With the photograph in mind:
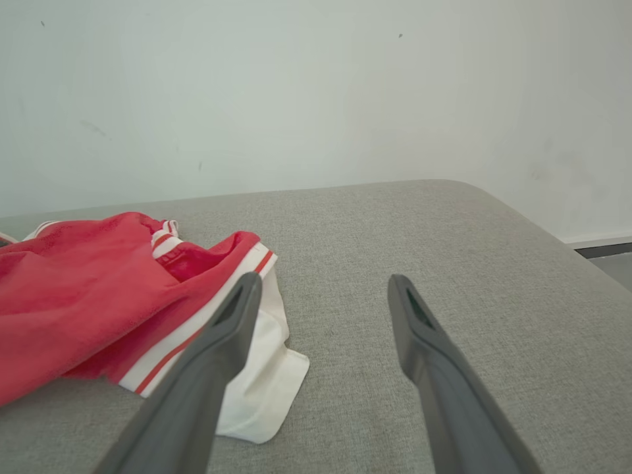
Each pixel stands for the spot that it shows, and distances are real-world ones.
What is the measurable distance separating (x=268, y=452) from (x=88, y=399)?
0.11m

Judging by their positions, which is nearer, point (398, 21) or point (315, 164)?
point (398, 21)

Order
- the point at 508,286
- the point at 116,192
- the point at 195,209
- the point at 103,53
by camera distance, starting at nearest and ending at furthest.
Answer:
1. the point at 508,286
2. the point at 195,209
3. the point at 103,53
4. the point at 116,192

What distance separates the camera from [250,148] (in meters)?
0.62

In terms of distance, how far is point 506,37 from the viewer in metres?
0.56

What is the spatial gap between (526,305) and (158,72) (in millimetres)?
605

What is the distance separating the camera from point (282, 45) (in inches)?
20.98

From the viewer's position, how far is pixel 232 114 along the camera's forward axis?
580 millimetres

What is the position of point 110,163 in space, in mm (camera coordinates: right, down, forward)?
(-375, -134, 599)

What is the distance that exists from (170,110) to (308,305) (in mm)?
484

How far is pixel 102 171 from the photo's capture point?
0.60m

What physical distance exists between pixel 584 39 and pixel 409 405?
0.76m

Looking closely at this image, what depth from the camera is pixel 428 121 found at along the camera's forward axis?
626mm

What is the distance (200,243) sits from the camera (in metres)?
0.32

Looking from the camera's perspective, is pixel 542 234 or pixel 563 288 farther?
pixel 542 234

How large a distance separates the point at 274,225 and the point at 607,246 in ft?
3.29

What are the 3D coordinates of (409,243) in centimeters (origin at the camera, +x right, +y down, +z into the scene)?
(9.2, 0.6, 32.4)

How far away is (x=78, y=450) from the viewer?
169 millimetres

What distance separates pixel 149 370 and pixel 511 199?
0.80 m

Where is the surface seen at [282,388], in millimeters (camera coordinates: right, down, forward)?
(-20, 88, 190)

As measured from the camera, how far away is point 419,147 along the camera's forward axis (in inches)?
25.67

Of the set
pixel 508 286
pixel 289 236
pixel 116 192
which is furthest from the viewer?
pixel 116 192

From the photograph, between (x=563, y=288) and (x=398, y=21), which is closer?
(x=563, y=288)
